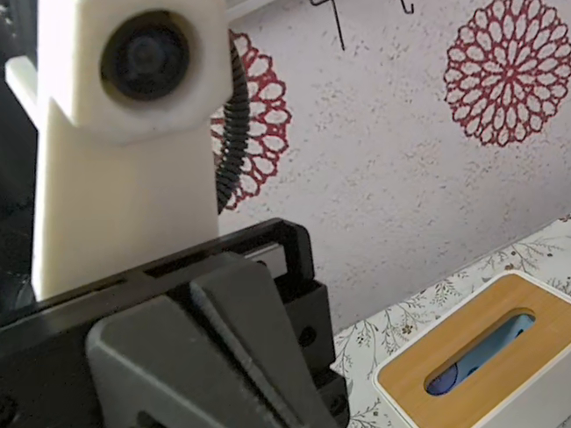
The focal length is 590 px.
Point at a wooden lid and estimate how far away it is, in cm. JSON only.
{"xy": [445, 416], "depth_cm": 47.2}
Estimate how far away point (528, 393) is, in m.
0.466
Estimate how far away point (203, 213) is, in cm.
16.0
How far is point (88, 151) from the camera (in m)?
0.130
